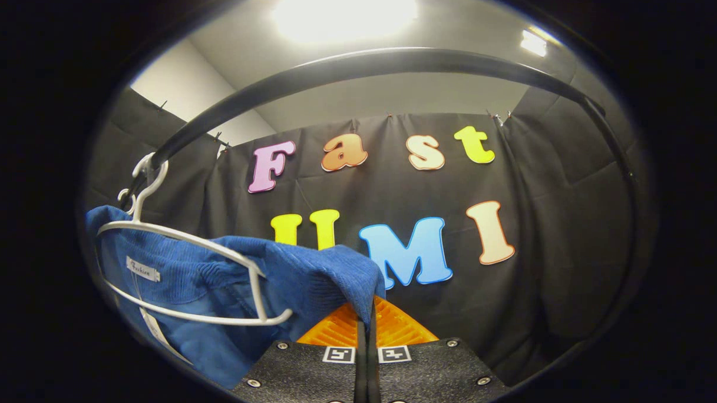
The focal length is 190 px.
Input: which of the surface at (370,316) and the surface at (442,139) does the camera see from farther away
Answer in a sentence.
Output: It's the surface at (442,139).
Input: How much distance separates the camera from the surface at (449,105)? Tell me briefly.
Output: Roughly 206 cm.
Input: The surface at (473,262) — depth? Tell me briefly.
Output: Around 59 cm.
